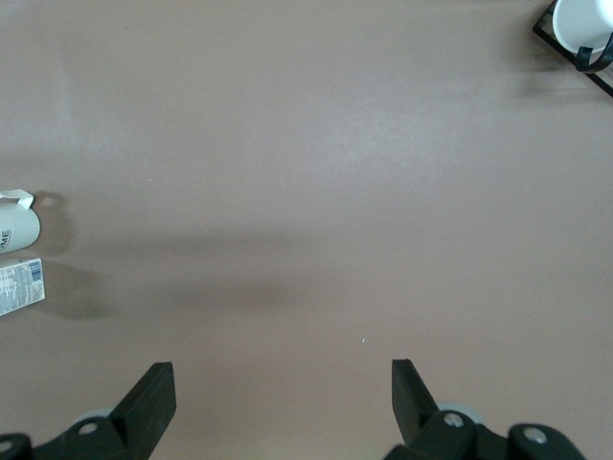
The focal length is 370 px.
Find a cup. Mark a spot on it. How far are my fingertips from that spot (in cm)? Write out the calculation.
Where the fingertips would meet: pixel (284, 366), depth ≈ 16.4 cm
Cup: pixel (20, 224), depth ≈ 57.4 cm
Forward = object depth − fingertip depth = 57.4 − 16.4 = 41.0 cm
Right of the fingertips ≈ -44.0 cm
Down from the fingertips ≈ -7.0 cm
Distance = √(forward² + right² + down²) = √(41.0² + (-44.0)² + (-7.0)²) = 60.5 cm
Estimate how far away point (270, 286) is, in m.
0.614
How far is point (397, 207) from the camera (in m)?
0.589
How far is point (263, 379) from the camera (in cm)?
63.9
